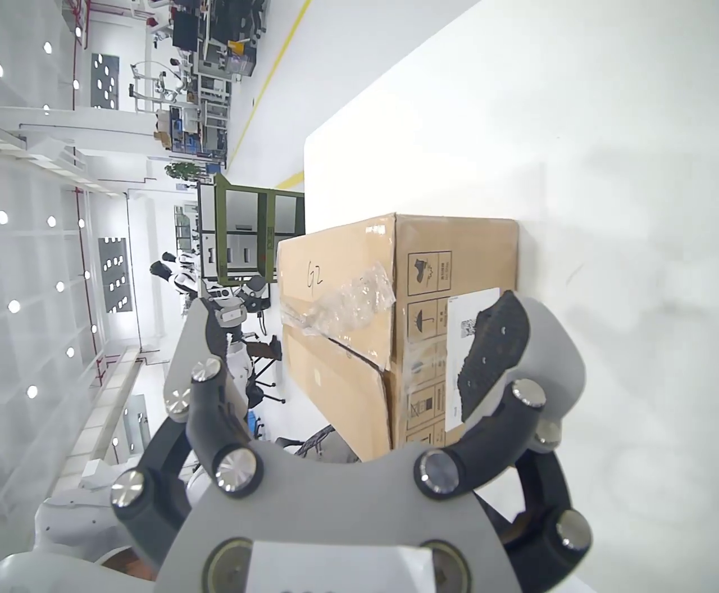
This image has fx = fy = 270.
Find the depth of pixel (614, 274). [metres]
0.200 metres
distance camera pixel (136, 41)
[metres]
4.665 metres
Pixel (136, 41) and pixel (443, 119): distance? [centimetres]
759.9 centimetres
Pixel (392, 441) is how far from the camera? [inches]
8.9 inches
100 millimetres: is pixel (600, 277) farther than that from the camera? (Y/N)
Y
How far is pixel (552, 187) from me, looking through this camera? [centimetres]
23.1 centimetres
